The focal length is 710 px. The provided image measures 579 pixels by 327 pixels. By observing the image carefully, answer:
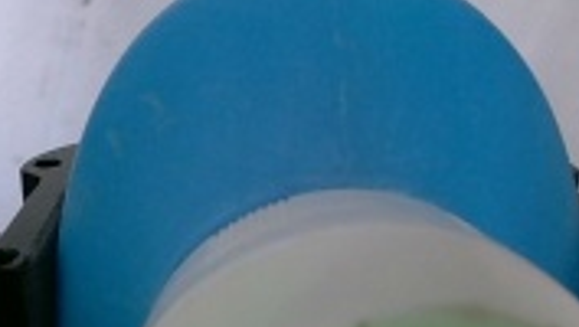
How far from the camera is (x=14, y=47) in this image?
1.219 feet

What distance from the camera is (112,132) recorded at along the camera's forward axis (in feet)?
0.280

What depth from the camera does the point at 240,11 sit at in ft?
0.293

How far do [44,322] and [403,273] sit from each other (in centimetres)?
4.7

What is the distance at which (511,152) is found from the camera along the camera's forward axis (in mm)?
87

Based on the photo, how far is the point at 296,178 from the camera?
0.078m

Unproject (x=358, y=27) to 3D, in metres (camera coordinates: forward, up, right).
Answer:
(0.089, 0.017, 0.008)

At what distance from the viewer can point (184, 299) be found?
6.1 cm

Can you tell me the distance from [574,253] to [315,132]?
3.6 centimetres

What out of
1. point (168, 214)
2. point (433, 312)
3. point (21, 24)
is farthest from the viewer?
point (21, 24)

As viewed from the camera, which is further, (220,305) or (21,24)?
(21,24)

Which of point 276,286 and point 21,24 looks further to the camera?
point 21,24

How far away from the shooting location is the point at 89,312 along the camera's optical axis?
0.265ft

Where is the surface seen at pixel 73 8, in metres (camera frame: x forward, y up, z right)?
(0.369, 0.082, -0.115)

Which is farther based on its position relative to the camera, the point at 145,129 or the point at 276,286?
the point at 145,129

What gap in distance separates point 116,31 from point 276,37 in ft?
0.993

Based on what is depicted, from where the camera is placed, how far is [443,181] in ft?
0.267

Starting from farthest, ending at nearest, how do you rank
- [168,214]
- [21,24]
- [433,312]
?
[21,24]
[168,214]
[433,312]

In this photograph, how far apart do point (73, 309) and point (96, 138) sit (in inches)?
0.82

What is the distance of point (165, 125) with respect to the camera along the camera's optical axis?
8.2 centimetres

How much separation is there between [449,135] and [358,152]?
0.038 feet

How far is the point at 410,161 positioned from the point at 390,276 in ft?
0.085

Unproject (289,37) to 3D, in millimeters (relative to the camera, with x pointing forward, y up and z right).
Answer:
(87, 15, 0)
